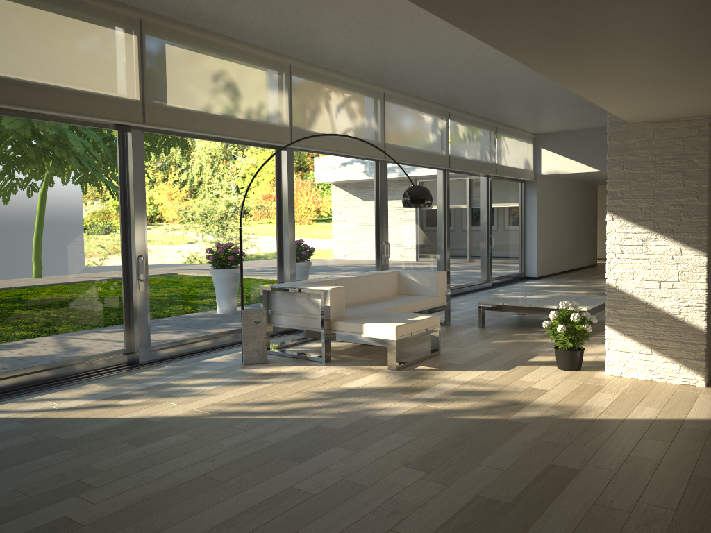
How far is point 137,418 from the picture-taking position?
392cm

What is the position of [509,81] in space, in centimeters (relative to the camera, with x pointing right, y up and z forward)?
(201, 231, 803)

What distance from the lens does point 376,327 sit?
205 inches

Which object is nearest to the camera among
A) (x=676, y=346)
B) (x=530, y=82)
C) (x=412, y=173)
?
(x=676, y=346)

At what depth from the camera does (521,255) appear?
13.1 metres

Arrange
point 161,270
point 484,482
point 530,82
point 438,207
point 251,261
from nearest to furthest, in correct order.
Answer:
point 484,482, point 161,270, point 251,261, point 530,82, point 438,207

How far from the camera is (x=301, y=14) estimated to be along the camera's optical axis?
17.6ft

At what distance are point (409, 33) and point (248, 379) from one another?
3577 mm

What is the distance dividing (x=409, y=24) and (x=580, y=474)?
4236 millimetres

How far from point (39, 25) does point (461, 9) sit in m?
3.69

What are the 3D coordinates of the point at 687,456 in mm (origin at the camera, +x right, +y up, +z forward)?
(1708, -1017, 3165)

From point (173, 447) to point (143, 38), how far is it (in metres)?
3.53

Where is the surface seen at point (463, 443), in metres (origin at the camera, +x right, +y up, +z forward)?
(0.59, -1.02, 3.39)

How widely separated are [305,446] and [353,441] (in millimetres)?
274

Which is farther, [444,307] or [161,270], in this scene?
[444,307]

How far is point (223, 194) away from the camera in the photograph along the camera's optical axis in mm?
6189

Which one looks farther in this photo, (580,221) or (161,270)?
(580,221)

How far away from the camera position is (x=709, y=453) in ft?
10.5

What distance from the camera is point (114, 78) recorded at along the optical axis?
198 inches

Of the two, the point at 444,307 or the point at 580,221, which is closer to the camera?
the point at 444,307

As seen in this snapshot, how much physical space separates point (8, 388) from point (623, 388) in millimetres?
4533

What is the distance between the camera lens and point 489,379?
476cm

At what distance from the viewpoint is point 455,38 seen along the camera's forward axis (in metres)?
6.12
